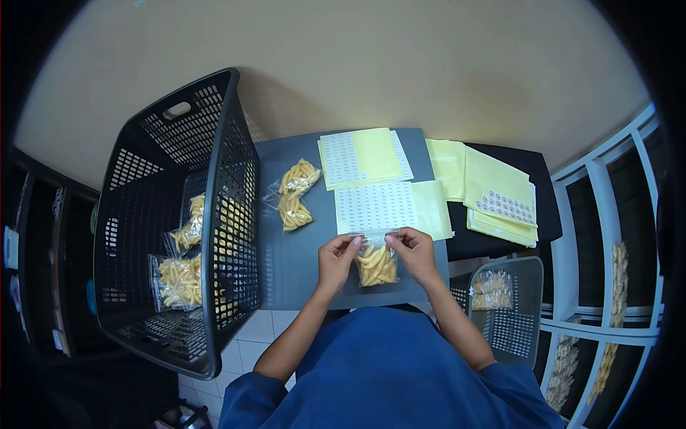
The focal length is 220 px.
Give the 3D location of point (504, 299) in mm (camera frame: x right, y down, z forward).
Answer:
(784, 341, 776)

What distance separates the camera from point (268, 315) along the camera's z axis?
1.300 metres

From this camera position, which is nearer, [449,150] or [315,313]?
[315,313]

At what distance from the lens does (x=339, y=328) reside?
1.411 feet

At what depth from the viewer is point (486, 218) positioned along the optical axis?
22.85 inches

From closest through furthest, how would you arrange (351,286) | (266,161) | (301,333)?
(301,333), (351,286), (266,161)

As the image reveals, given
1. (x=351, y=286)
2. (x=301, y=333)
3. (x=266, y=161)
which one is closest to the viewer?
(x=301, y=333)

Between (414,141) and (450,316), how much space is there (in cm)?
47.5

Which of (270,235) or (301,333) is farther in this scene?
(270,235)

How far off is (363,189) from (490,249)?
0.468 meters

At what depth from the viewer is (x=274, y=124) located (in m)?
0.545

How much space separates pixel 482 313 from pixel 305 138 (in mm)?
1118

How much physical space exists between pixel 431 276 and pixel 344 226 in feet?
0.843

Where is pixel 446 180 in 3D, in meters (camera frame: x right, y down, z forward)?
(0.337, -0.146, 0.620)

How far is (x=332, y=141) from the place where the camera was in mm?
597

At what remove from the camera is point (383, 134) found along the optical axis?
590mm

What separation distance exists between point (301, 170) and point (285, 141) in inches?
5.74

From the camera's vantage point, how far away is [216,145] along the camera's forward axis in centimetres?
27.1

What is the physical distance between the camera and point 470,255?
1.979 feet

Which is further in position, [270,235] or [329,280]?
[270,235]

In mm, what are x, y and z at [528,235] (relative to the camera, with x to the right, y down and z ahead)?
(664, 27, 554)

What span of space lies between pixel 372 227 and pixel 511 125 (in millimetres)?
754

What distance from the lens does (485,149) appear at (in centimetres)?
64.1
